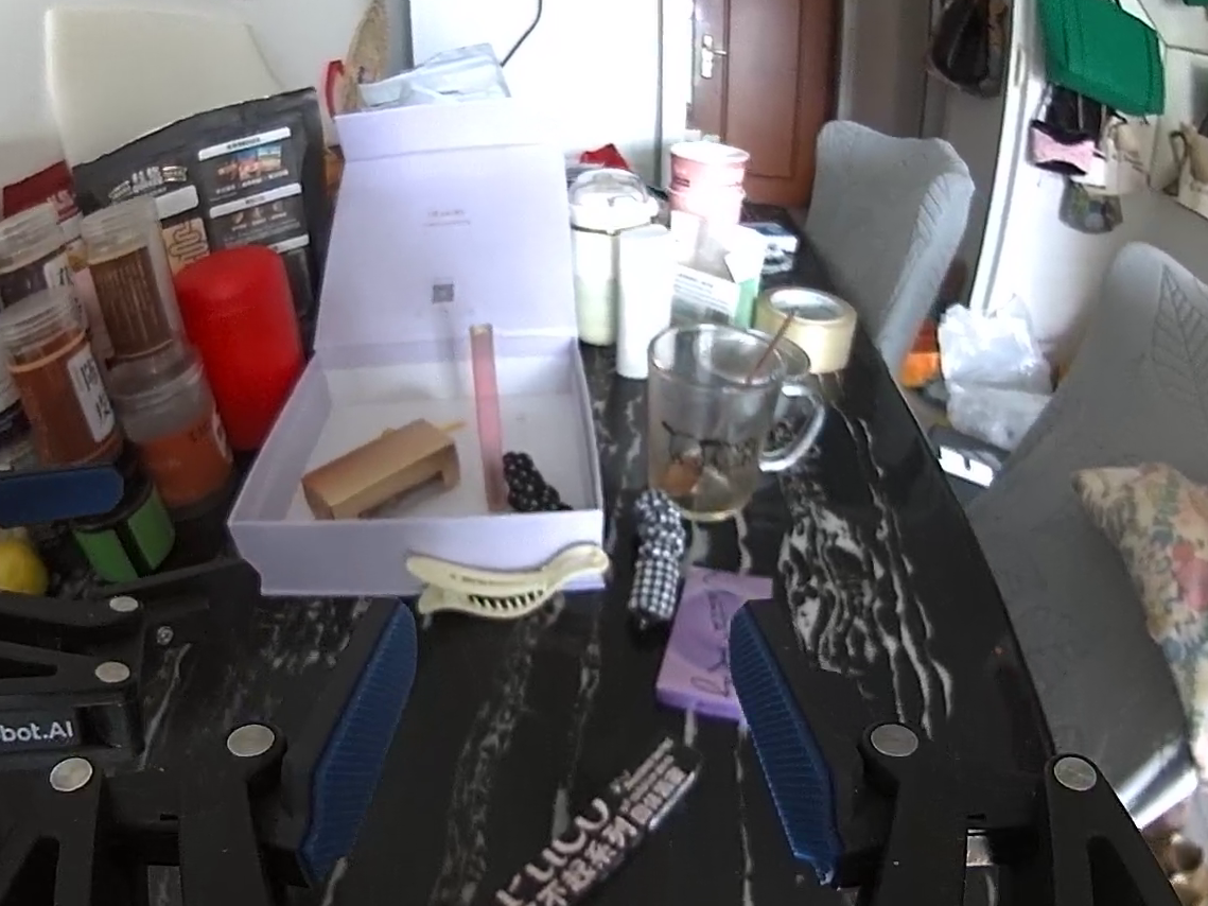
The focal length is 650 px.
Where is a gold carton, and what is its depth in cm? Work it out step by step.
Location: (380, 470)
Edges: (304, 498), (455, 447)
Apparent size = √((455 − 304)² + (498 − 447)²) = 159 px
True size ≈ 10.8 cm
Depth = focal length × true size / apparent size = 650 × 10.8 / 159 = 44.2 cm
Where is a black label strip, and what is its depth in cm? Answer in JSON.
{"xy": [597, 837], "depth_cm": 23.7}
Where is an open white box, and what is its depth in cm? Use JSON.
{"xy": [417, 539], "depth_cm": 35.4}
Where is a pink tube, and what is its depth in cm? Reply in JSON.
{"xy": [486, 413], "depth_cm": 39.1}
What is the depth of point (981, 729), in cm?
27.9
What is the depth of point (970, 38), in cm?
159.6
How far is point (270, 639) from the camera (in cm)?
34.5
